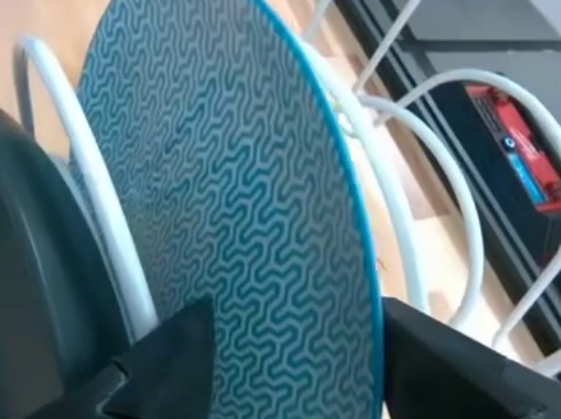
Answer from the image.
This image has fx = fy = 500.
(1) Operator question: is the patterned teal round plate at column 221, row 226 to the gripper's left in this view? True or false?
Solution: True.
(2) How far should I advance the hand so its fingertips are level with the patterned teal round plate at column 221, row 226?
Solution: Around 0.7cm.
